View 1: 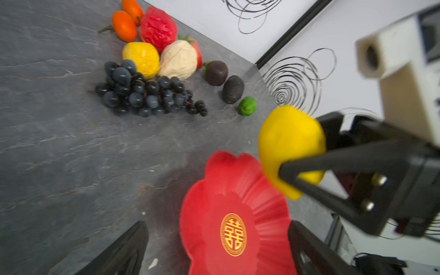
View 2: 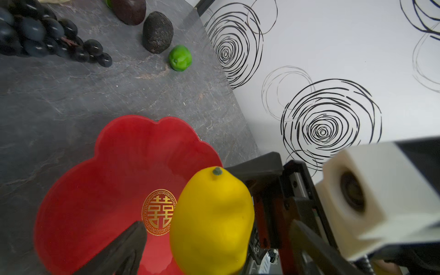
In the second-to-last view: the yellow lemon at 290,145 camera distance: 13.8 centimetres
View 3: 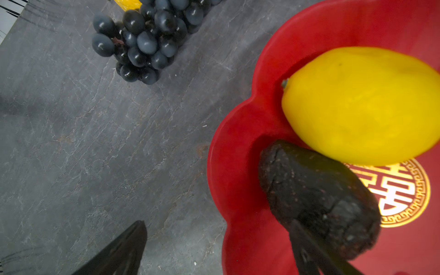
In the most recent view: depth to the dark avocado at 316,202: 8.8 centimetres
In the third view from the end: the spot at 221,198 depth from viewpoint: 28.1 centimetres
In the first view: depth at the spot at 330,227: 53.8 centimetres
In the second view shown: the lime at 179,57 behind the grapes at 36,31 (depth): 20.4 centimetres
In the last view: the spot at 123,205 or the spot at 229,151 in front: the spot at 229,151
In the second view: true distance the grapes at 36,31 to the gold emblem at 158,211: 22.8 centimetres
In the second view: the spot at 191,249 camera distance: 9.5 centimetres
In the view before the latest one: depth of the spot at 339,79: 53.8 centimetres
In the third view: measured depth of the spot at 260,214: 12.8 centimetres
